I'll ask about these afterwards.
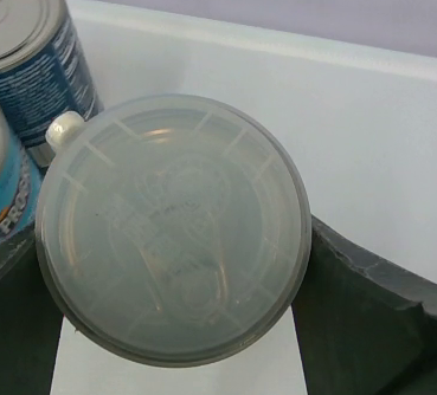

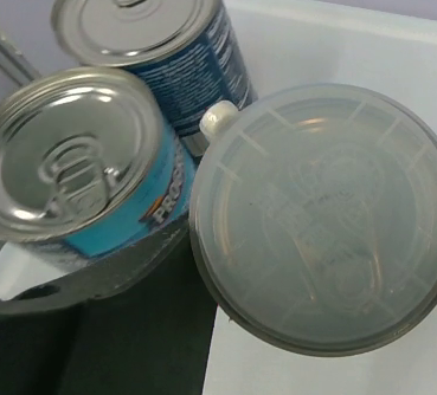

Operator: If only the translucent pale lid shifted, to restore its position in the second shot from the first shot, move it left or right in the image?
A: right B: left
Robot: A
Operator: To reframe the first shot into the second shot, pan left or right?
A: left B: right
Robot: A
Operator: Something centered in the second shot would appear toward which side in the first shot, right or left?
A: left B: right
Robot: A
